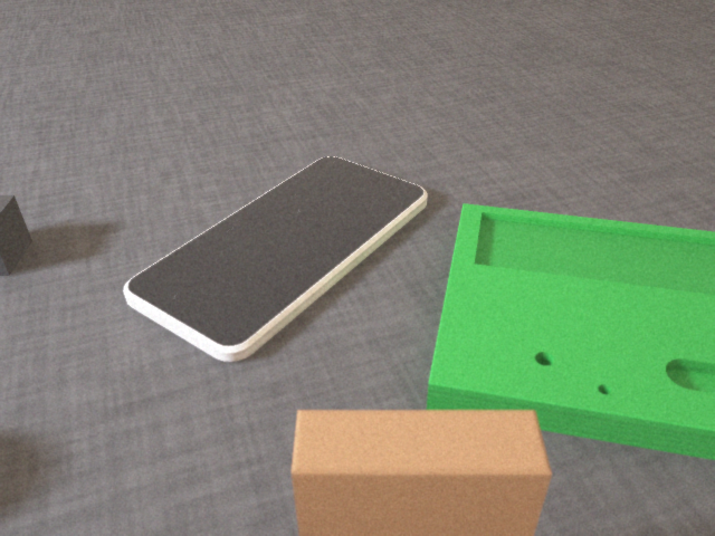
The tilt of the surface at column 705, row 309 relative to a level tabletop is 0 degrees.
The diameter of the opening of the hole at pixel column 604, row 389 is 0.4 cm.
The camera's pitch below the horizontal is 38 degrees.
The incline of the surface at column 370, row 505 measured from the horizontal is 90 degrees.
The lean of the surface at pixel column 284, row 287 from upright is 90 degrees.
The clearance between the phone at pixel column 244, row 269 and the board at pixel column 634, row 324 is 2.4 cm.
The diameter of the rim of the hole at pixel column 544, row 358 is 0.7 cm.
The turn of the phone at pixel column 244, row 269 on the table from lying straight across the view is 54 degrees.
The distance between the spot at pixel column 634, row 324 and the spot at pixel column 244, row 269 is 16.6 cm.
